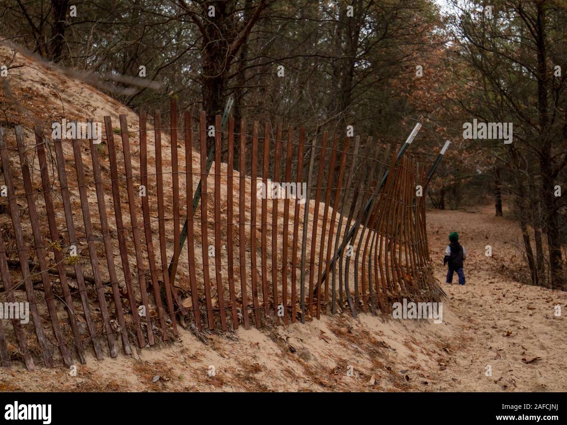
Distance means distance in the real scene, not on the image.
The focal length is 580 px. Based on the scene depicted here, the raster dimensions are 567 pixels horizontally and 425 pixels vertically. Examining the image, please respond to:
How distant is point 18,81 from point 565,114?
1092 centimetres

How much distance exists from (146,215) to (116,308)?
0.79 metres

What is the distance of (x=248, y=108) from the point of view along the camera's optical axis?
49.4 feet

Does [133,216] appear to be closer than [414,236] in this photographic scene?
Yes

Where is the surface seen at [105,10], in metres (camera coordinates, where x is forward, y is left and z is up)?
(11.21, 3.41, 3.89)

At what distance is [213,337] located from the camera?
16.7ft

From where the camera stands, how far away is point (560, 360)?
678cm

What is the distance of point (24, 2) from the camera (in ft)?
38.8

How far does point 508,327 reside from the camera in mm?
8252

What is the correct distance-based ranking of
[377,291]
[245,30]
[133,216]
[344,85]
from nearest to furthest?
[133,216]
[377,291]
[245,30]
[344,85]

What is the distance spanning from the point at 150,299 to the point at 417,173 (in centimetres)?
460

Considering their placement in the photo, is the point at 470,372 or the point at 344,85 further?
the point at 344,85

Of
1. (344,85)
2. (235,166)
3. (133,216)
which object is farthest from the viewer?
(344,85)

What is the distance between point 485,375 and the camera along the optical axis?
6.21 m

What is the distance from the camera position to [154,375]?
14.1 ft

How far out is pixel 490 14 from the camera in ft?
46.9

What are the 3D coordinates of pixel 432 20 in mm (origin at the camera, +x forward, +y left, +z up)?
(17333, -4434, 5714)

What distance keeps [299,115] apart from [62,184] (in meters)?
13.0

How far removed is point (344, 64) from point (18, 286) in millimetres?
15879

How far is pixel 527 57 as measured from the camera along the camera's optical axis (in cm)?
1422

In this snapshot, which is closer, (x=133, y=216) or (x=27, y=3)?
(x=133, y=216)

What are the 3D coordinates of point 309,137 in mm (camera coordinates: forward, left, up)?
(15903, -704, 2042)

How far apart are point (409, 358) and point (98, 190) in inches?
151
